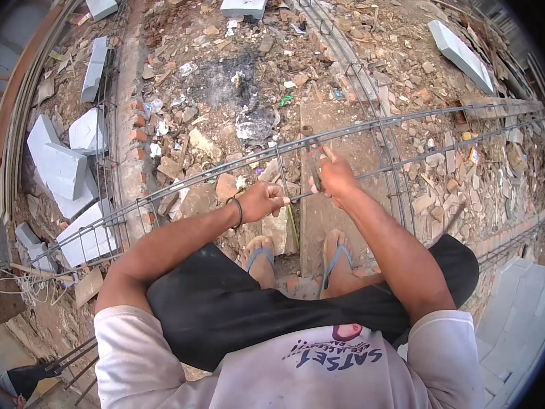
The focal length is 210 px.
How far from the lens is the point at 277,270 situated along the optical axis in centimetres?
76.0

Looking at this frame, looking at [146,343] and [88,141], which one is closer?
[146,343]

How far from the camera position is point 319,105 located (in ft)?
2.341

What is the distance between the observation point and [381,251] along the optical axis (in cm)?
31.2

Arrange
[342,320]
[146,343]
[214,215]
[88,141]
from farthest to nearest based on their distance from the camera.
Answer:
[88,141] → [214,215] → [342,320] → [146,343]

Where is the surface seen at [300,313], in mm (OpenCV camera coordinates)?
(50, 179, 310)

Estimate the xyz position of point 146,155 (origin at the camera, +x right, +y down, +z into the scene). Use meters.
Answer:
(-0.496, -0.201, 0.706)

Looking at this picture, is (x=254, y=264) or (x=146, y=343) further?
(x=254, y=264)

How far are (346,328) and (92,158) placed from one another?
1.149m

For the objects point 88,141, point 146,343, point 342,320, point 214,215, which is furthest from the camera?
point 88,141

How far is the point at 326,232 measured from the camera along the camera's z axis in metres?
0.708

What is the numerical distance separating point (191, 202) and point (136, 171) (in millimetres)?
253

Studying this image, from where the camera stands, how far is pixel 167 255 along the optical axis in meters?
0.277

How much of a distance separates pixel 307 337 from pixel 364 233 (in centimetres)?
19.6

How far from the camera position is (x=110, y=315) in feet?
0.539

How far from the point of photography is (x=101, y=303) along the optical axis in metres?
0.178

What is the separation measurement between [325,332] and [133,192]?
74.4 cm

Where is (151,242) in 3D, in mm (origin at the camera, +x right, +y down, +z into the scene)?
(-177, 55, 269)

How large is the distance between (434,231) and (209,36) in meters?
1.378

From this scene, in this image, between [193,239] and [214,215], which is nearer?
[193,239]

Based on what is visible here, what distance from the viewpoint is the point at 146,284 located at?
9.45 inches

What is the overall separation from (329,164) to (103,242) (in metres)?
0.896

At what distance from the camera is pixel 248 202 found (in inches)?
15.84
